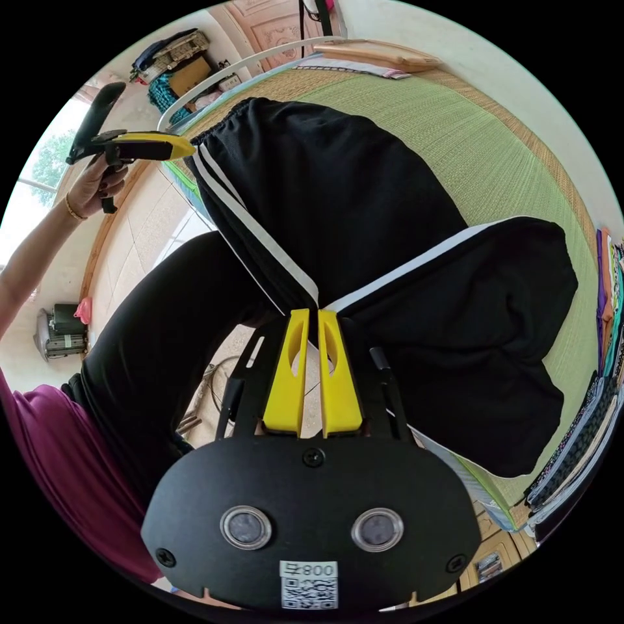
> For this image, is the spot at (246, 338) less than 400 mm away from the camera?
no
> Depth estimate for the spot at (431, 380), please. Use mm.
199 mm
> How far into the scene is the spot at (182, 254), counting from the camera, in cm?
25.9 cm
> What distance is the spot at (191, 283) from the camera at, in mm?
259 mm
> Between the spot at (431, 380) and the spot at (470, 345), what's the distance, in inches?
2.7 in
